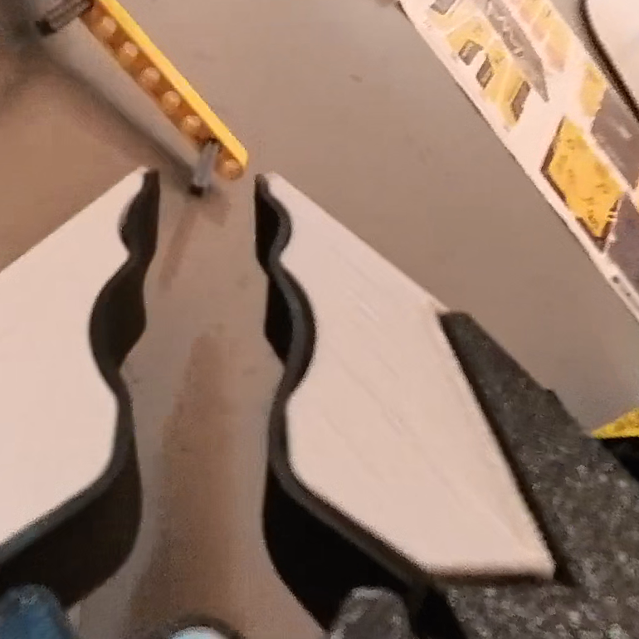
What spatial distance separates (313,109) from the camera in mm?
221

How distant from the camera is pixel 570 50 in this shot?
1.210 feet

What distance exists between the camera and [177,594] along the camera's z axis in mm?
153

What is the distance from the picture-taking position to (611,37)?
40.2cm

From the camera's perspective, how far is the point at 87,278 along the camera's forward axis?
0.096 m

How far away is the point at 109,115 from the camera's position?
0.166 m

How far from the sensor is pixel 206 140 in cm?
17.4

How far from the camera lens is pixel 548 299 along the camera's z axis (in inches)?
11.39
